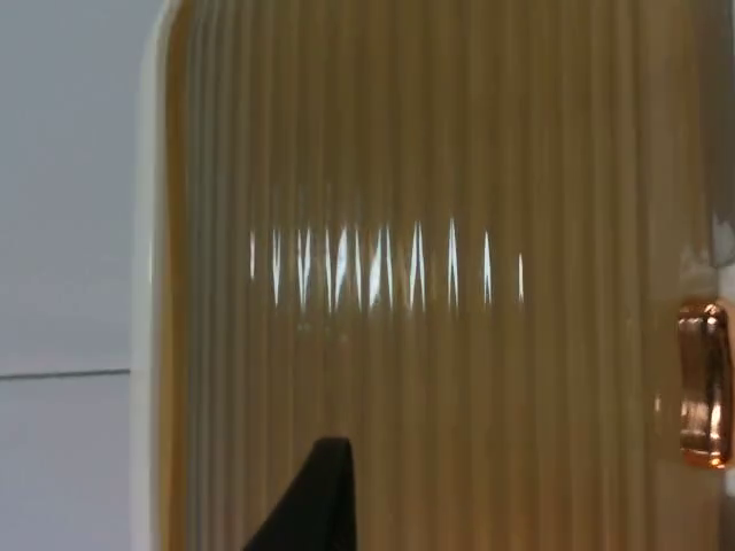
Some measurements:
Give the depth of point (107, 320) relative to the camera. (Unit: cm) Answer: 48.2 cm.
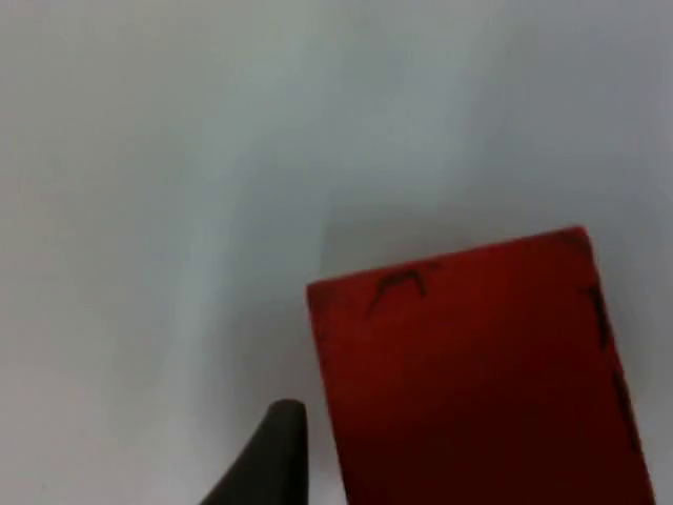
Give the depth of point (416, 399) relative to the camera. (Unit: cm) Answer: 10.4 cm.
